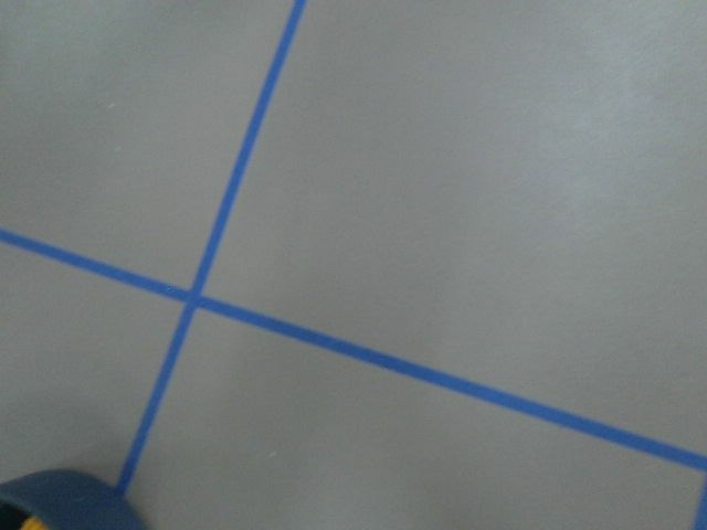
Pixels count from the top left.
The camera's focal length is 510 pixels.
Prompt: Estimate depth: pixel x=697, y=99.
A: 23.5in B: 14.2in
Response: B

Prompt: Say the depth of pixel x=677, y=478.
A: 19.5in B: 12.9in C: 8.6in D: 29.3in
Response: B

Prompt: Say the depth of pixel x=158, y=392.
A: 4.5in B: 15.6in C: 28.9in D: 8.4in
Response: B

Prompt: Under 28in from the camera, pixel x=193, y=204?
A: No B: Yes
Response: B

